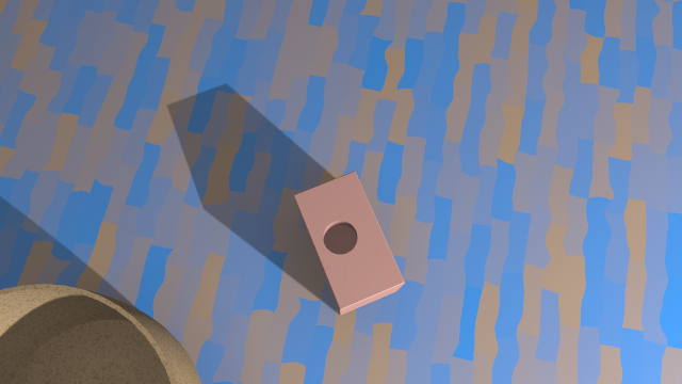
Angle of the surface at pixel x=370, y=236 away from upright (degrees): 90
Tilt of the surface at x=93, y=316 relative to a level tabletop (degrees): 74
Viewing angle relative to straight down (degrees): 16
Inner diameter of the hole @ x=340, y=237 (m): 0.018
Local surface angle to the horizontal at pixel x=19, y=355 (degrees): 75
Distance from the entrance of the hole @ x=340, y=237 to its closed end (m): 0.009
